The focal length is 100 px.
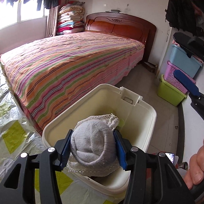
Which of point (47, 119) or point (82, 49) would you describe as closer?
point (47, 119)

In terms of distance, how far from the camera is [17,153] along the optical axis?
0.099 m

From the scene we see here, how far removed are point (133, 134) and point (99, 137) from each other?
22.6 cm

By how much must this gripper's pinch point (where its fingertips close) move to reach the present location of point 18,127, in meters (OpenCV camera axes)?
(-0.151, 0.009, 0.003)

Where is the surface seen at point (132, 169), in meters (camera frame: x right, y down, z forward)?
(0.023, 0.048, 0.055)

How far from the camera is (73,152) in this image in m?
0.078

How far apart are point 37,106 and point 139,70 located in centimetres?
171.7

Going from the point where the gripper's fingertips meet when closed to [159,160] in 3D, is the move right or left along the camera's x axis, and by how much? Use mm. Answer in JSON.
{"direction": "right", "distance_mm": 57}

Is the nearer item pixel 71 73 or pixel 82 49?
pixel 71 73

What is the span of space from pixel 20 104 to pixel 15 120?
5.04 inches

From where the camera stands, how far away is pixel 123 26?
4.941ft

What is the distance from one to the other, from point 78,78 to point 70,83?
53 millimetres

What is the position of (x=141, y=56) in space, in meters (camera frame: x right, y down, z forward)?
(0.714, -0.805, 1.476)

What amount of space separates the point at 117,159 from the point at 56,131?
0.127 m

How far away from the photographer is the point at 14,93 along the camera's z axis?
257 mm

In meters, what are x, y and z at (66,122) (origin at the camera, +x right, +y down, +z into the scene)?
(-0.069, 0.040, 0.177)

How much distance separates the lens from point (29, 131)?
0.134 metres

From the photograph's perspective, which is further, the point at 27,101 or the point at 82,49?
the point at 82,49

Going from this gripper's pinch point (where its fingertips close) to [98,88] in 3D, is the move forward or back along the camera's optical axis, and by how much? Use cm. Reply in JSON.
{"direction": "forward", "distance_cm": 11.5}

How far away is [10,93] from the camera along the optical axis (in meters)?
0.196

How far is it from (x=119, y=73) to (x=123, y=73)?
14.6cm

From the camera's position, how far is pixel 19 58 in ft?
1.351

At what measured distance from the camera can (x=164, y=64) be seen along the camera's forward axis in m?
1.040

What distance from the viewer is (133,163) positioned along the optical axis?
0.191 ft

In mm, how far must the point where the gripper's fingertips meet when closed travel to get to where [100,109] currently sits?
150

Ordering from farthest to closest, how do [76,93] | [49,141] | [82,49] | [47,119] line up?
[82,49] > [76,93] > [47,119] > [49,141]

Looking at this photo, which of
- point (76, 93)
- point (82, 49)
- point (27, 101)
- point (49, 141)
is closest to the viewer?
point (49, 141)
